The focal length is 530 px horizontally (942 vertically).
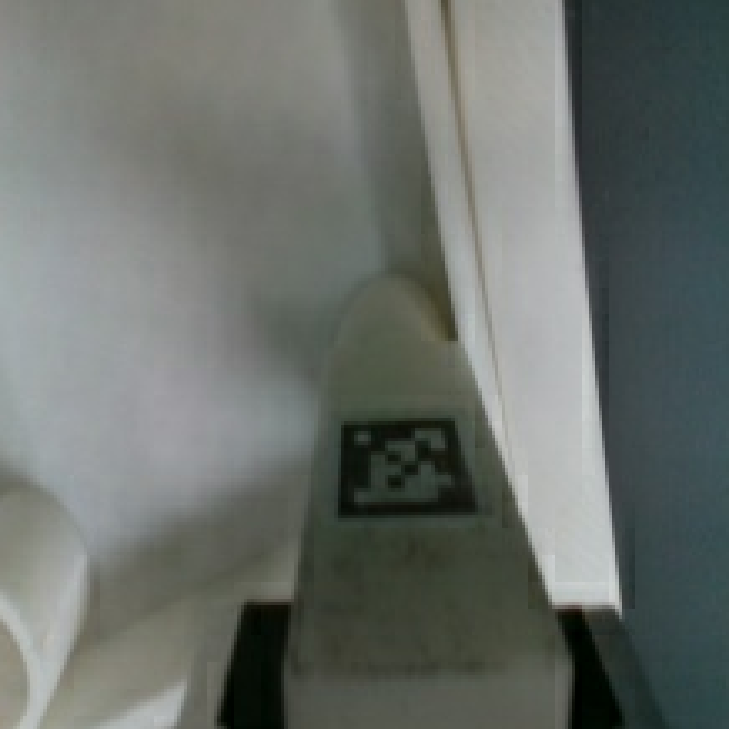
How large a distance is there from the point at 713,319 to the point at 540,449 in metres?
0.06

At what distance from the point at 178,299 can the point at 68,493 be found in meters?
0.05

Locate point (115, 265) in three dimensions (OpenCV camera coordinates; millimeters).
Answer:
(-65, -15, 141)

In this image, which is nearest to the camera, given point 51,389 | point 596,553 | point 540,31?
point 540,31

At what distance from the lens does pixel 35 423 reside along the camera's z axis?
0.493ft

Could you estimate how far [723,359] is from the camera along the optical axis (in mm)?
145

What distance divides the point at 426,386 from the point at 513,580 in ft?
0.10

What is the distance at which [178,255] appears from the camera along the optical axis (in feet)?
0.46

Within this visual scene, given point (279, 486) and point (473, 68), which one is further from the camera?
point (279, 486)

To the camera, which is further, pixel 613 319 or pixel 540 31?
pixel 613 319

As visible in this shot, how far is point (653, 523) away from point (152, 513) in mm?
147

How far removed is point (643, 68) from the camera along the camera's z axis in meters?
0.13

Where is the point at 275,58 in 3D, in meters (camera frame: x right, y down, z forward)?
(-0.022, -0.042, 0.129)

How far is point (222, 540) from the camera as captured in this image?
156mm

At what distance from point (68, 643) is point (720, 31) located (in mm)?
196

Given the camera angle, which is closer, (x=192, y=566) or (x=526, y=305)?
(x=526, y=305)

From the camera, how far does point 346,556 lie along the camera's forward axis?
69mm

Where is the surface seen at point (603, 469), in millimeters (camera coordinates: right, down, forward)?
(55, 14, 122)

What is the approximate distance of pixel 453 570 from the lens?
67 mm

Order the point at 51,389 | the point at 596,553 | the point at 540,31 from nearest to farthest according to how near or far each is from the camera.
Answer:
the point at 540,31 < the point at 596,553 < the point at 51,389

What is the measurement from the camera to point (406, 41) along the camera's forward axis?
0.417 ft

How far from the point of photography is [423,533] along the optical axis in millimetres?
71

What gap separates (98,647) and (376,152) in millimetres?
117
